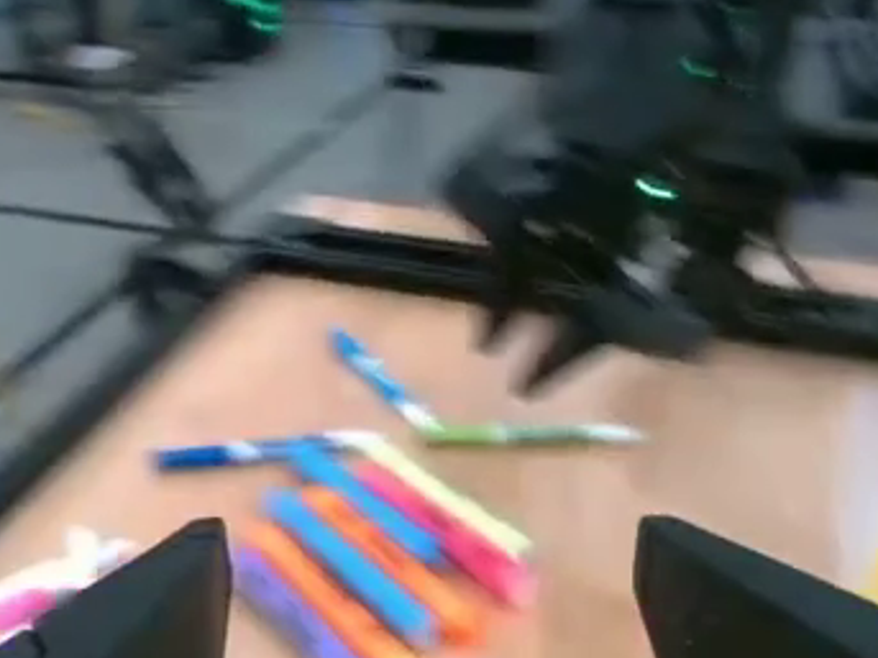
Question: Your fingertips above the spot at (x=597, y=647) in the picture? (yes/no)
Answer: Yes.

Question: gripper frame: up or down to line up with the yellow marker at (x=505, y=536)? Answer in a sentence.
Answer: In the gripper's own frame, the vertical direction toward the yellow marker at (x=505, y=536) is down.

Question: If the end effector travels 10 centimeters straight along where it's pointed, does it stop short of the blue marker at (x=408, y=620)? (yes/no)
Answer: yes

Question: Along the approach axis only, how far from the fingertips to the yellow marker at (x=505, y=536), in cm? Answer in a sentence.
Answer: Counting only the direction the gripper points, the yellow marker at (x=505, y=536) is ahead of the jaw tips by 28.6 centimeters.

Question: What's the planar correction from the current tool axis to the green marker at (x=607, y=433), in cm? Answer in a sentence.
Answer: To center the green marker at (x=607, y=433) on the tool axis, the gripper moves 15.4 centimeters to the right and 14.4 centimeters down.

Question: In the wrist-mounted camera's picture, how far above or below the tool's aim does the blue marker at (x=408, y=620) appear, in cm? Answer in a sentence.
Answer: In the gripper's frame, the blue marker at (x=408, y=620)'s up/down displacement from the approach line is 17.1 centimeters down.

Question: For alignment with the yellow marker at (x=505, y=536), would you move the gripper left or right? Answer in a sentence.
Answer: The lateral correction needed for the yellow marker at (x=505, y=536) is to the right.

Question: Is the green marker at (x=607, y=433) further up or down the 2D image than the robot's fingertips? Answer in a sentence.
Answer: In the 2D image, the green marker at (x=607, y=433) appears further up.

